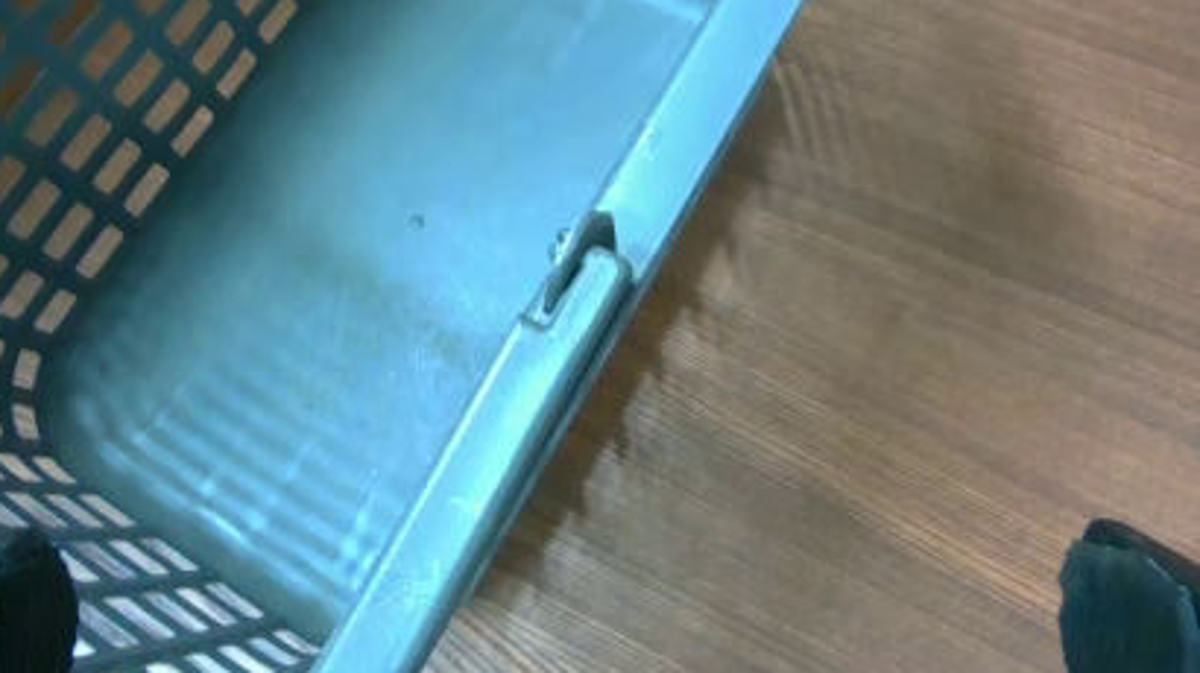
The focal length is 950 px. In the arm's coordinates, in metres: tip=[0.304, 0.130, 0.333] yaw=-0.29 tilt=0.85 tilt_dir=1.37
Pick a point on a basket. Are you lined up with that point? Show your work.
Basket: at (206, 39)
Going straight down, the gripper lands at: (648, 621)
Gap right in the picture ≈ -0.200 m
Gap up in the picture ≈ 0.253 m
Picture right, in the arm's axes = (cos(yaw), sin(yaw)) = (cos(-0.29), sin(-0.29)) = (0.958, -0.286)
Picture up, in the arm's axes = (-sin(yaw), cos(yaw)) = (0.286, 0.958)
Move = gap right × picture right + gap up × picture up = -0.200 × (0.958, -0.286) + 0.253 × (0.286, 0.958) = (-0.119, 0.300) m
New position = tip + move = (0.304, 0.130) + (-0.119, 0.300) = (0.185, 0.430) m
Length of the move = √((-0.119)² + 0.300²) = 0.323 m
Lined up (within 0.02 m)? 0.323 ≥ 0.02, so no
